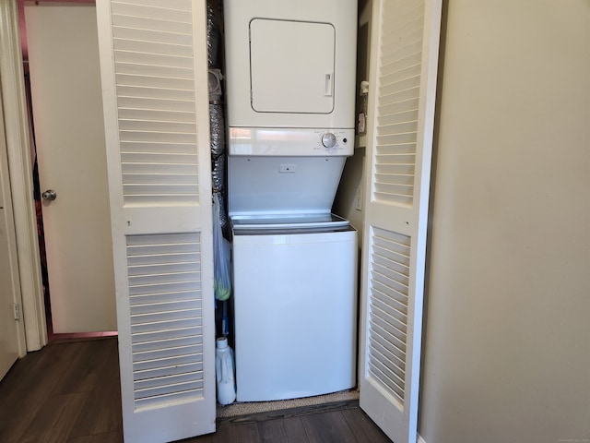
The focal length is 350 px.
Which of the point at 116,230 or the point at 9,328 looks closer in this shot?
the point at 116,230

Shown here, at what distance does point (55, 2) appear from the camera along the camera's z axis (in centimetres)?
201

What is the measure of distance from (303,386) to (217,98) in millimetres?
1436

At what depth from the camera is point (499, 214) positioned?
39.1 inches

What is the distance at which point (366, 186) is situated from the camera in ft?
5.03

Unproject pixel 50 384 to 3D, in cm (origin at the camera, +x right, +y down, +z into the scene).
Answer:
(-124, 83, 179)

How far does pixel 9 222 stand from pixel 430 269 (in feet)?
7.07

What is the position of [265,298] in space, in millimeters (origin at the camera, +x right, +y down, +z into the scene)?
(-137, 351, 1609)

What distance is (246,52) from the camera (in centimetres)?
152

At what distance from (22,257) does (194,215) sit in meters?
1.36

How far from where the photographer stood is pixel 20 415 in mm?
1570

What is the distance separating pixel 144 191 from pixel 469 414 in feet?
4.42

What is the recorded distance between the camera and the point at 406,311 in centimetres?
135

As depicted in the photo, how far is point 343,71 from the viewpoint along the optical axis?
164 cm

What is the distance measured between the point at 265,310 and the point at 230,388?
409mm

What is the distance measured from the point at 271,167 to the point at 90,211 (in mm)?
1267

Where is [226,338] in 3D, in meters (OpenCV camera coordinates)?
(-0.33, 0.56, 1.70)

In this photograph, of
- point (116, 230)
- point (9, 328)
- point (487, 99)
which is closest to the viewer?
point (487, 99)

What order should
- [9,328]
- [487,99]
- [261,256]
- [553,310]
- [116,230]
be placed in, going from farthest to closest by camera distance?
[9,328], [261,256], [116,230], [487,99], [553,310]

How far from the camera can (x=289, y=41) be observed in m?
1.56

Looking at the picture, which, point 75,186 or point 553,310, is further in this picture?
point 75,186

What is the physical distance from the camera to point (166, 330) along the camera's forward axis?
1403mm

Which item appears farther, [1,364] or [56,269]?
[56,269]
